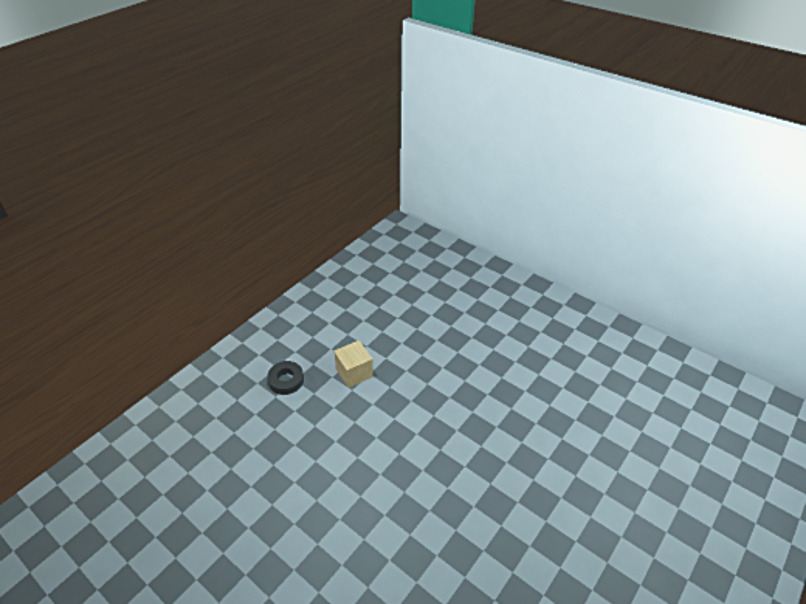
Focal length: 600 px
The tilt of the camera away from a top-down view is 46°.
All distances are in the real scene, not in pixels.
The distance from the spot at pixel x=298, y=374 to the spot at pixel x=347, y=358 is 10.4 centimetres.
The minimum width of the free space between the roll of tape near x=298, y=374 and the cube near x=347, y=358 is 6.5 centimetres.
